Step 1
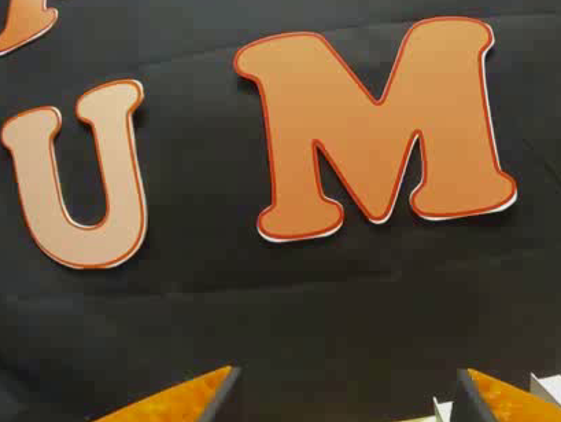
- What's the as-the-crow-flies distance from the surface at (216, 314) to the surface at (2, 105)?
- That's roughly 23.2 inches.
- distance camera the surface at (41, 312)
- The surface at (41, 312) sits about 28.1 inches away.
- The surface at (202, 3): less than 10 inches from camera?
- No.
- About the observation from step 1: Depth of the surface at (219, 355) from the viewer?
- It's roughly 26.5 inches from the lens.
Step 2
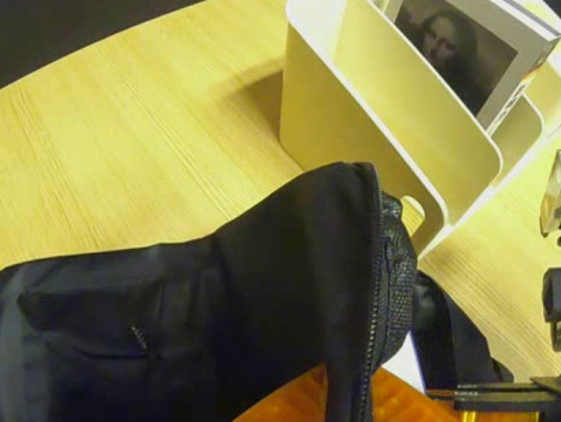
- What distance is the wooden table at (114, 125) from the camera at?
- The wooden table at (114, 125) sits about 18.7 inches away.
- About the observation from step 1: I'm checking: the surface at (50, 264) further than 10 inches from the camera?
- Yes.
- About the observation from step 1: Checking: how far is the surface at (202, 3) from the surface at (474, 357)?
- I get 30.1 inches.
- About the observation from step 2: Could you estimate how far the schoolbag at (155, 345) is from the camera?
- Approximately 12.6 inches.
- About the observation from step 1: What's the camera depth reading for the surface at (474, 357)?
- Around 24.1 inches.
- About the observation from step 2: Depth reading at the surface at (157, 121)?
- Its depth is about 19.0 inches.
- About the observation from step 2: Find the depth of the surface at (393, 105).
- It's about 16.2 inches away.
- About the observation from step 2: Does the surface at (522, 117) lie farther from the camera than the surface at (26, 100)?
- No.
